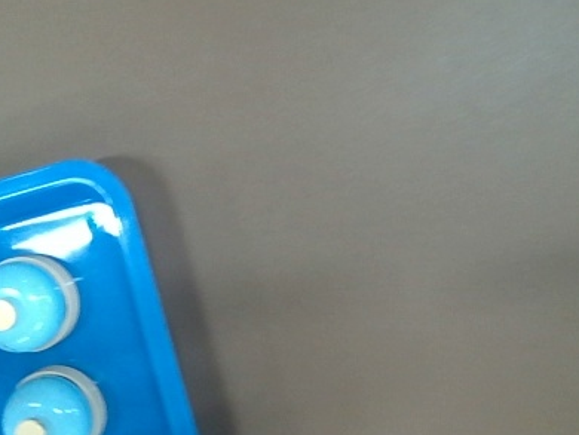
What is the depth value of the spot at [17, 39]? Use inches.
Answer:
The depth is 14.7 in.
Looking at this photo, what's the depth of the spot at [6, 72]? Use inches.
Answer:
14.7 in, roughly.
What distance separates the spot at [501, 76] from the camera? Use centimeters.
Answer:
Roughly 34.6 cm from the viewpoint.
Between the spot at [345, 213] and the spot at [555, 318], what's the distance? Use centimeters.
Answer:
Estimated: 14.3 cm.
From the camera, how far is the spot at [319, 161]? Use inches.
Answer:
I'd estimate 14.1 in.
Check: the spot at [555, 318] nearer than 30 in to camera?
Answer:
Yes.
